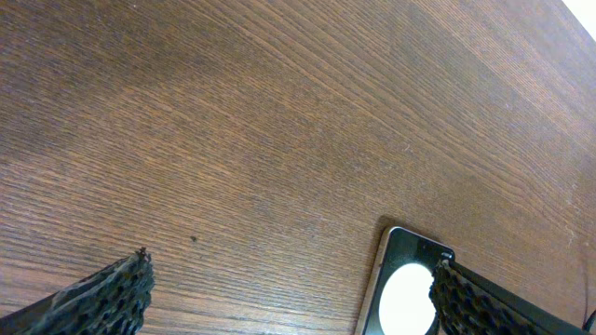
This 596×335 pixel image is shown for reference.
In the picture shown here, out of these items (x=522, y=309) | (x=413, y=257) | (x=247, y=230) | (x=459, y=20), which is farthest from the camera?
(x=459, y=20)

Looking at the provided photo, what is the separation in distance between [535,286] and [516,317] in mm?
313

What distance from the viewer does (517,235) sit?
0.947 feet

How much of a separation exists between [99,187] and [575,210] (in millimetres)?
460

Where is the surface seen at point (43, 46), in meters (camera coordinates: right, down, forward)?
(-0.114, -0.055, 0.134)

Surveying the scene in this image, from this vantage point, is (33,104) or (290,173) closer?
(33,104)

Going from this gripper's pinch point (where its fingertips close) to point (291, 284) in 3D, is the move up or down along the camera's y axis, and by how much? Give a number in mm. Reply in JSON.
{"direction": "down", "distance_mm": 36}

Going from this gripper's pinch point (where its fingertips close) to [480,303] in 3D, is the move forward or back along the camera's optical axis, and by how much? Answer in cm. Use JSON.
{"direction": "back", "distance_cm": 1.9}

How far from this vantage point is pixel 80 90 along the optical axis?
139 mm

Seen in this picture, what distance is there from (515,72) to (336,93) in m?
0.22

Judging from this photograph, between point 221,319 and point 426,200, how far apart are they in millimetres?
169

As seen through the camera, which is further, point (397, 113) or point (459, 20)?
point (459, 20)

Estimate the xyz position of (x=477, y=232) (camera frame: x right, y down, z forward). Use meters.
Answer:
(0.156, 0.056, 0.262)

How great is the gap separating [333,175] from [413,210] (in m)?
0.08

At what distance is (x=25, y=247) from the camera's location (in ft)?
0.42

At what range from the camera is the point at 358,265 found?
204 millimetres

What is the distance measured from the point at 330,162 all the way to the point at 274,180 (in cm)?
4.1

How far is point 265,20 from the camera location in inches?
7.16

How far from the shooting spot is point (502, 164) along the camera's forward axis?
0.927ft

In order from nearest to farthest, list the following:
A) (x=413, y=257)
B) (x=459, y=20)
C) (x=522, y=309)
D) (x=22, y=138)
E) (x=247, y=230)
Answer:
(x=522, y=309), (x=22, y=138), (x=247, y=230), (x=413, y=257), (x=459, y=20)

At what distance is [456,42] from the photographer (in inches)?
10.28

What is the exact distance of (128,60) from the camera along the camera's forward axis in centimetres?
14.8

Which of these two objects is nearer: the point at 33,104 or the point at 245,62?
the point at 33,104

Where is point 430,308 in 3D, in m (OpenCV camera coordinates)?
(0.098, 0.104, 0.222)

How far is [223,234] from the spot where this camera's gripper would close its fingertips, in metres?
0.08

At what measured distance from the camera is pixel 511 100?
294 mm

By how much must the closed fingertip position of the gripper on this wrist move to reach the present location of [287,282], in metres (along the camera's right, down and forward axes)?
(-0.006, 0.034, 0.084)
